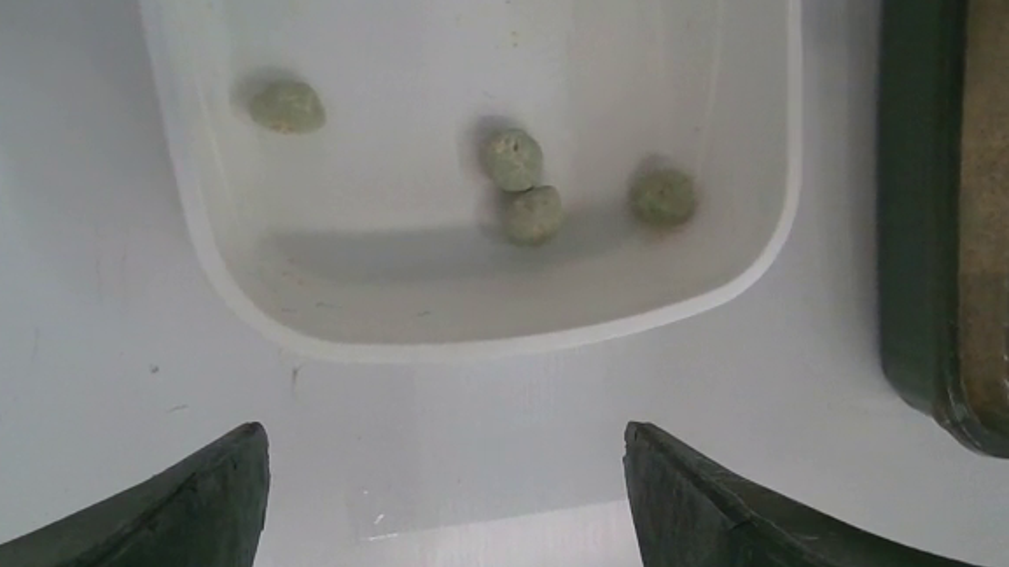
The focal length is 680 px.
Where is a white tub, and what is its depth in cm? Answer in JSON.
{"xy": [630, 48], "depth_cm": 36.8}
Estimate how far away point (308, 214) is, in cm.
33.5
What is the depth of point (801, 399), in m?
0.428
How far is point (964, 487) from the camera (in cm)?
47.2
